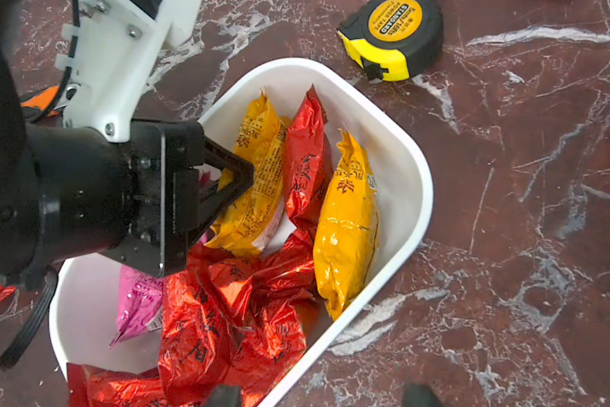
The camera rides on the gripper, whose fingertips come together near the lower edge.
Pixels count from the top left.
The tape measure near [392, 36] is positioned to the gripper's right.
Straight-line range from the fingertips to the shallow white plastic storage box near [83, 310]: 247 mm.
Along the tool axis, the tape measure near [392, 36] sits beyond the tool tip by 262 mm.
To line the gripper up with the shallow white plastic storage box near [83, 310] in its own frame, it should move 160 mm left and 118 mm down.
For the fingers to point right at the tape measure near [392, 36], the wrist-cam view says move up.
